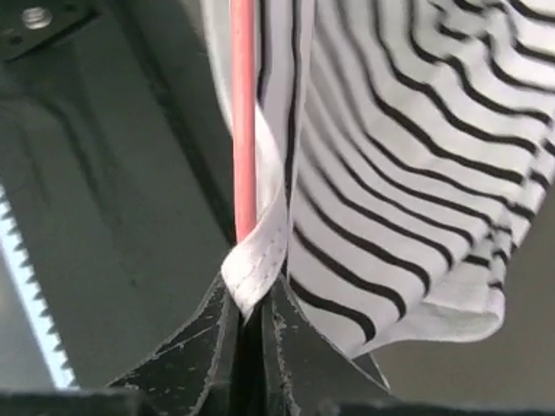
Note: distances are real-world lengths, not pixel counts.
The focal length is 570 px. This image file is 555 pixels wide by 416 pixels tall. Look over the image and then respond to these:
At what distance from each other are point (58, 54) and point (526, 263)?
300 mm

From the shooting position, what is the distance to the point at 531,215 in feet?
0.951

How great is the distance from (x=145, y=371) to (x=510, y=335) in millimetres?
252

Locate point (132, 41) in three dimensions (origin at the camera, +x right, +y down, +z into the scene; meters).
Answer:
(-0.090, -0.104, 0.351)

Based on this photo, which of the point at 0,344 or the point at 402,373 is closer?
the point at 402,373

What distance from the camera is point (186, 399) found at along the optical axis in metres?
0.071

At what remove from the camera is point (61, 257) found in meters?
0.331

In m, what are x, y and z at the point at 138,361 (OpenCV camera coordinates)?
(-0.077, 0.086, 0.314)

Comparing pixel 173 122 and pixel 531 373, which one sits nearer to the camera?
pixel 531 373

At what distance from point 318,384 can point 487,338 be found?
24.1cm

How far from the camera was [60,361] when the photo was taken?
1.056ft

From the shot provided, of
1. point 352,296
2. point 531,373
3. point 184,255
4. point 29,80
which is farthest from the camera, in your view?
point 29,80

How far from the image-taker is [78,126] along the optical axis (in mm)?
343

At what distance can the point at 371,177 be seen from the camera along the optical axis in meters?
0.281

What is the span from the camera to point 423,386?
0.966 ft

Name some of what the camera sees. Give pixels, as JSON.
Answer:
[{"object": "hanger", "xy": [242, 71]}]

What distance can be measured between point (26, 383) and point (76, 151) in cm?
13.8

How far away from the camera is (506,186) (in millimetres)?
281
